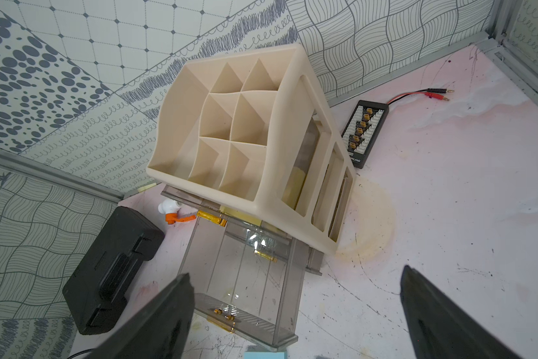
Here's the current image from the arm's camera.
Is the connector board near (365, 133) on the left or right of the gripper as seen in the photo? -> right
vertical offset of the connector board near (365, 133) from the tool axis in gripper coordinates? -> 6.8 cm down
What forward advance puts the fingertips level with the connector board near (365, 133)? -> 36.8 cm
